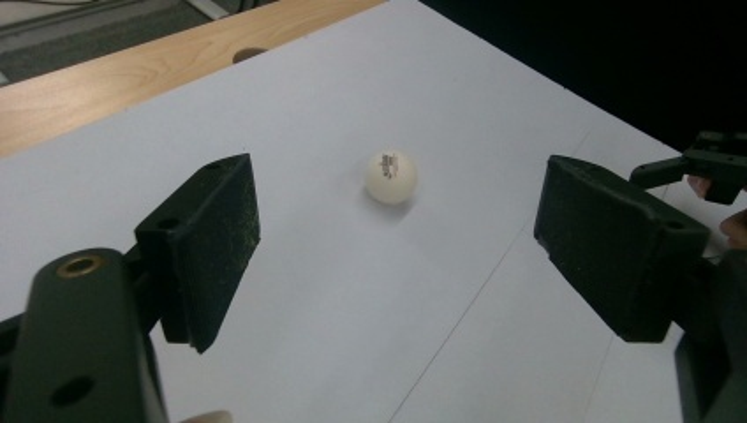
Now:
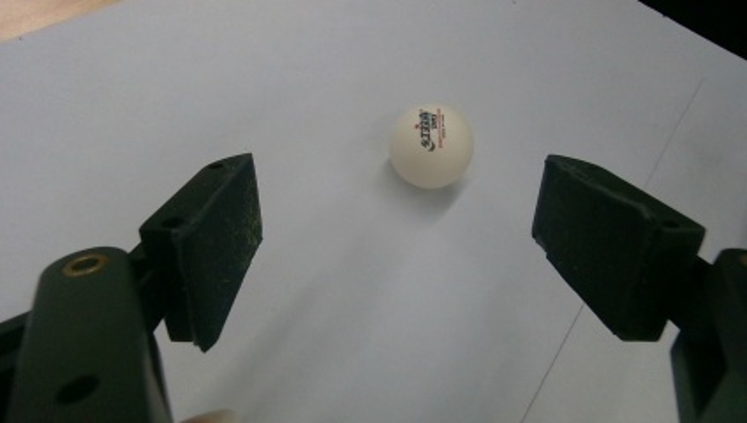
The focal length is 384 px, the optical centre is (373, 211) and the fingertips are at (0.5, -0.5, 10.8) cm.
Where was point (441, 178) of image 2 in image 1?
[397, 196]
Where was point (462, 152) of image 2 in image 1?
[410, 178]
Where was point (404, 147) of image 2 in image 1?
[373, 177]
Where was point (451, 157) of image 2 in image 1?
[403, 182]
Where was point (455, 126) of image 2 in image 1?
[404, 163]
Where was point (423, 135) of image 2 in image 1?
[384, 169]
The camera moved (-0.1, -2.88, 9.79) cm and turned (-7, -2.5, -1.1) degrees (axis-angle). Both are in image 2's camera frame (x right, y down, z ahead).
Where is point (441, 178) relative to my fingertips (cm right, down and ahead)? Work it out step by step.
Same point in image 1: (397, 196)
Lens distortion: small
Corrected for the turn = (397, 196) rotated by (7, 2.5, 1.1) degrees = (415, 149)
Parallax in y = 149 - 178 = -29 px
Pixels from centre = 149 - 211 = -62 px
Depth = (focal length * move down - pixels from centre * move ahead) / parallax = (384 * (-2.88) - (-62) * 9.79) / (-29) = (-1105.92 - (-606.98)) / (-29) = -498.94 / (-29) = 17.2 cm
Right of the camera = (x - centre x) * depth / focal length = (441 - 373) * 17.2 / 384 = 3.0 cm
Down from the camera = (y - centre y) * depth / focal length = (178 - 211) * 17.2 / 384 = -1.5 cm
From the fingertips = (right, down, depth) - fingertips = (3.0, -1.5, 17.2) - (0.5, -0.5, 10.8) = (2.5, -1.0, 6.4) cm
Between the fingers? no
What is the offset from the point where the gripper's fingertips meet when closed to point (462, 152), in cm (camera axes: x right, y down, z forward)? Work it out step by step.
Same point in image 1: (410, 178)
Lens distortion: small
Corrected for the turn = (410, 178) rotated by (7, 2.5, 1.1) degrees = (429, 131)
Parallax in x = 429 - 462 = -33 px
Pixels from centre = 429 - 373 = 56 px
Depth = (focal length * move right - pixels from centre * move ahead) / parallax = (384 * (-0.1) - 56 * 9.79) / (-33) = (-38.4 - 548.24) / (-33) = -586.64 / (-33) = 17.8 cm
Right of the camera = (x - centre x) * depth / focal length = (462 - 373) * 17.8 / 384 = 4.1 cm
Down from the camera = (y - centre y) * depth / focal length = (152 - 211) * 17.8 / 384 = -2.7 cm
From the fingertips = (right, down, depth) - fingertips = (4.1, -2.7, 17.8) - (0.5, -0.5, 10.8) = (3.6, -2.2, 7.0) cm
Between the fingers? no
